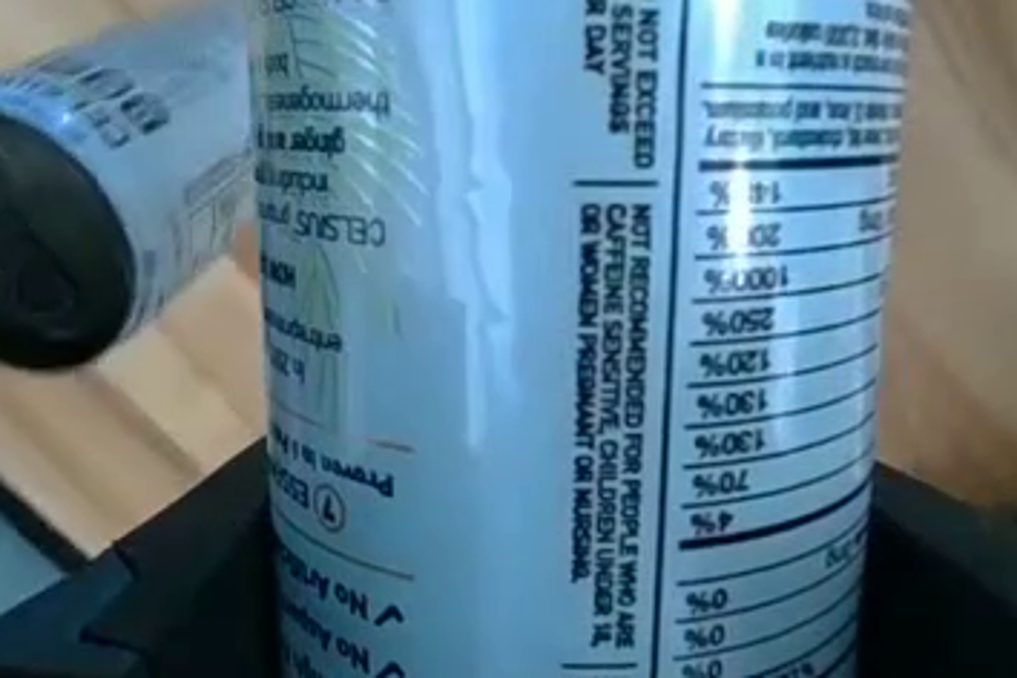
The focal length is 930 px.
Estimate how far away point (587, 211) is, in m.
0.06
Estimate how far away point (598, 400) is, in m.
0.07
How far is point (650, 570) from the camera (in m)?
0.07
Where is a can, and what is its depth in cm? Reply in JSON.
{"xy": [58, 182], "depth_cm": 16.6}
